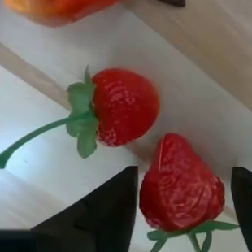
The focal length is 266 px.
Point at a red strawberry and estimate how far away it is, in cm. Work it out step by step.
Position in the image: (180, 184)
Edge pixels: (144, 215), (205, 163)
Size in pixels = √((205 − 144)² + (215 − 163)²) = 80 px
Real size ≈ 2.8 cm
Depth = focal length × real size / size in pixels = 266 × 2.8 / 80 = 9.3 cm
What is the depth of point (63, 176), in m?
0.12
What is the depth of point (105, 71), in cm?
8.7
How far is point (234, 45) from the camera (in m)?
0.09
